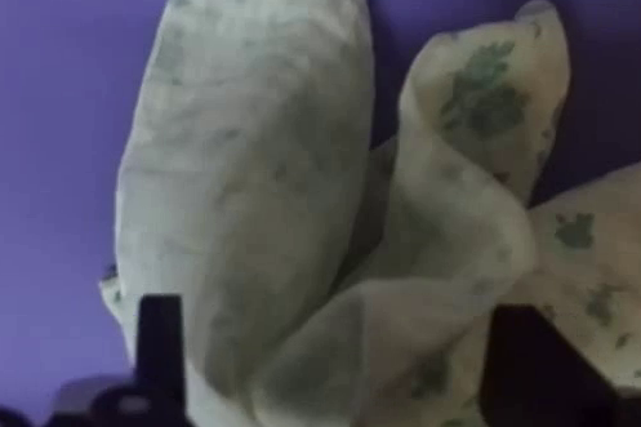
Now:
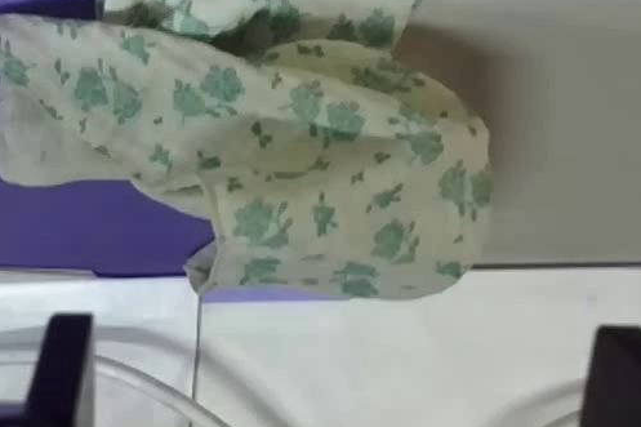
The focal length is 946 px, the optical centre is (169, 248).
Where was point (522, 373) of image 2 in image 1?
out of view
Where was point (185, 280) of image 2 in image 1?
out of view
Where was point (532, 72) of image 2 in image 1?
out of view
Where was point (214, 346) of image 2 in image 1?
out of view
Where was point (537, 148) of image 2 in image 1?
out of view
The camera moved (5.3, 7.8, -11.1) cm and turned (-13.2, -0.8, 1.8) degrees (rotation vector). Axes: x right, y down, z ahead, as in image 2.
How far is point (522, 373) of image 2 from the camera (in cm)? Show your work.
Same point in image 1: out of view, so can't triangulate
Depth: about 43.2 cm
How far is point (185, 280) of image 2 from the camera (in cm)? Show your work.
Same point in image 1: out of view, so can't triangulate
Depth: about 42.1 cm
